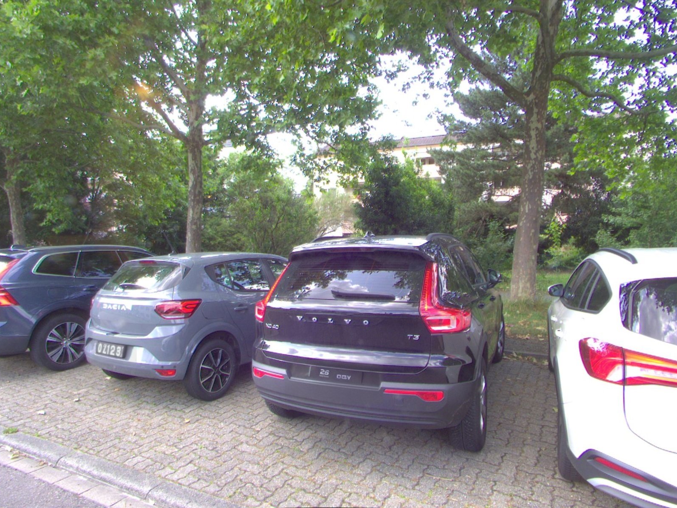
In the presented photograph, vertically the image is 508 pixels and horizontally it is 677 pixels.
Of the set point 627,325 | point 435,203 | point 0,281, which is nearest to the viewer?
point 627,325

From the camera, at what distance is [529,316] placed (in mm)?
8153

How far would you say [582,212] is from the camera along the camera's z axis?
26366 mm

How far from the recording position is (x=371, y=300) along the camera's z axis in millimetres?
2813

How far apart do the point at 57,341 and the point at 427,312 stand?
17.2 feet

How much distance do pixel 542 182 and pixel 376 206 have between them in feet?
22.4

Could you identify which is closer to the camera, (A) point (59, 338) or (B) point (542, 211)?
(A) point (59, 338)

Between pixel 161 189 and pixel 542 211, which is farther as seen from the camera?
pixel 161 189

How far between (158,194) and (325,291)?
22684 millimetres

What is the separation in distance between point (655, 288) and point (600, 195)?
27.3 m

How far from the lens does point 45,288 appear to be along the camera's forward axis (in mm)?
5297

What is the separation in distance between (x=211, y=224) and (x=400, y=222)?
23.3 meters

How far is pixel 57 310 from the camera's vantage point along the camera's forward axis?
18.2 feet

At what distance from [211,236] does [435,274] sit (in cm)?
3302

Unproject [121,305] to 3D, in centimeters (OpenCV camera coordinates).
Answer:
(-219, 50, 412)

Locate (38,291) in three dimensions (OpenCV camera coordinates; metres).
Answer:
(-3.86, 0.46, 5.23)

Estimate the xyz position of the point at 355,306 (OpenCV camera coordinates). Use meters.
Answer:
(0.12, 0.34, 2.82)

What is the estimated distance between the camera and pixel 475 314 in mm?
3005

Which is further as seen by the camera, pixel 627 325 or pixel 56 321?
pixel 56 321

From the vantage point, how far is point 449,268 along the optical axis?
3143 millimetres

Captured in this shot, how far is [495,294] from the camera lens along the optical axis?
4.65 m

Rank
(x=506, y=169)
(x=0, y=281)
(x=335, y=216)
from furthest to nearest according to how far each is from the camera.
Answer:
(x=335, y=216)
(x=506, y=169)
(x=0, y=281)

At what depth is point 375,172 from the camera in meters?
15.9
